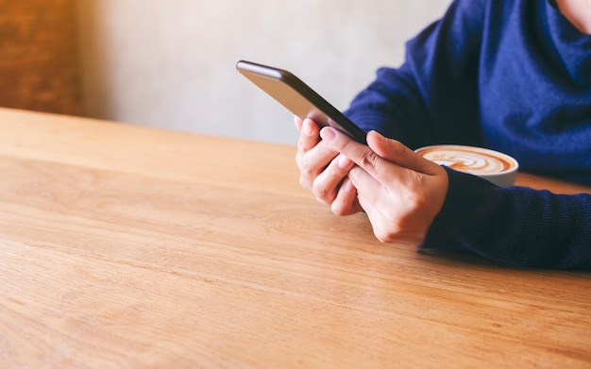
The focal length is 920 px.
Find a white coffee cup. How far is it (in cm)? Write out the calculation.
Location: (474, 161)
Opposite edges: (414, 150), (516, 173)
Apparent span = √((516 - 414)² + (173 - 150)²) = 105 px
Physical span ≈ 10.0 cm
Distance from the camera = focal length × physical span / apparent span = 920 × 10.0 / 105 = 87.6 cm
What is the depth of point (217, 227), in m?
0.832
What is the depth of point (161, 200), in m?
0.896
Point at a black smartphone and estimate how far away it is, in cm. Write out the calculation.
Location: (298, 97)
Opposite edges: (238, 61), (366, 142)
Apparent span = √((366 - 238)² + (142 - 61)²) = 151 px
Physical span ≈ 11.9 cm
Distance from the camera = focal length × physical span / apparent span = 920 × 11.9 / 151 = 72.5 cm
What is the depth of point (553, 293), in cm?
73.7
